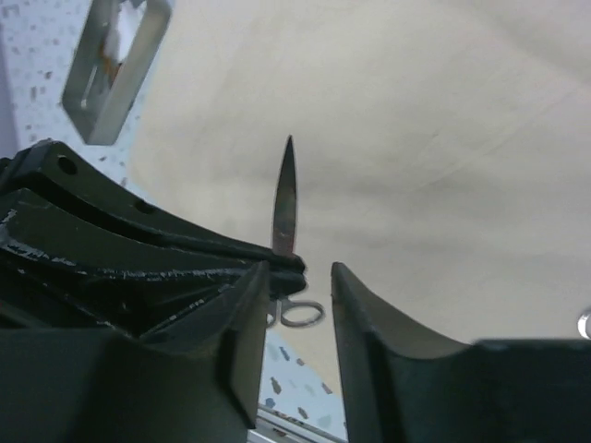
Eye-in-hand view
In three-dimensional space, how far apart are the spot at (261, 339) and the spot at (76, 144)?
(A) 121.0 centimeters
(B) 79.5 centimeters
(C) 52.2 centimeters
(C)
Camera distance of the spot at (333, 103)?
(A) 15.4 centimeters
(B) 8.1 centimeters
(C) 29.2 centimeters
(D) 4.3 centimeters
(C)
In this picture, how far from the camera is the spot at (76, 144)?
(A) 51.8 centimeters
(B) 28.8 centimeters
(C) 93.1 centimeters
(A)
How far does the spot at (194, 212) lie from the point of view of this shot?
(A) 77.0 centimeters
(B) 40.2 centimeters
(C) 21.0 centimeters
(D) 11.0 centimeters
(B)
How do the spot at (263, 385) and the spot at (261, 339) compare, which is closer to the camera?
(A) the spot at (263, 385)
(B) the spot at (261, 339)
(B)
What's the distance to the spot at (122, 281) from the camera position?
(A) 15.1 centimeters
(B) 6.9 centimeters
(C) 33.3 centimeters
(A)
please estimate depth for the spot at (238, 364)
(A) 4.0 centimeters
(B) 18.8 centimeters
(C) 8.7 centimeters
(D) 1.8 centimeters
(C)
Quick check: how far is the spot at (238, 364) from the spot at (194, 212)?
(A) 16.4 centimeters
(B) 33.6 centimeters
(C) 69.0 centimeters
(B)
